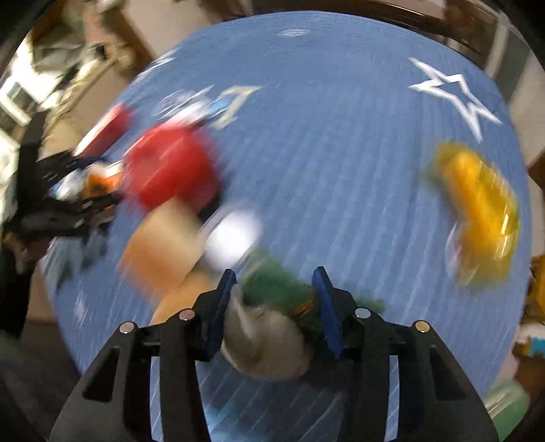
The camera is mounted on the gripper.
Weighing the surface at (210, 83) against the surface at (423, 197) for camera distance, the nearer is the surface at (423, 197).
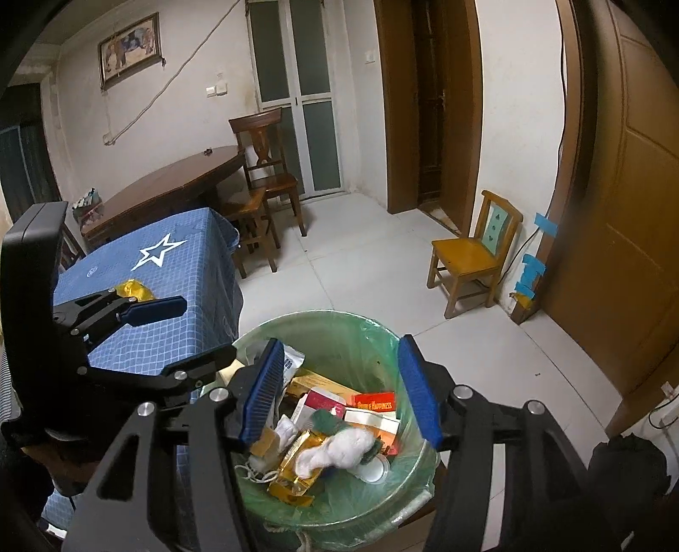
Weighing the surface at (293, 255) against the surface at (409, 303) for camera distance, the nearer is the surface at (409, 303).
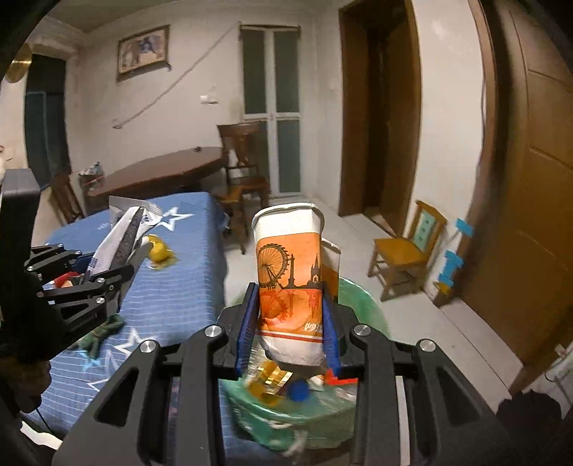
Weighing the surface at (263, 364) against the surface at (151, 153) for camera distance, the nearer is the surface at (263, 364).
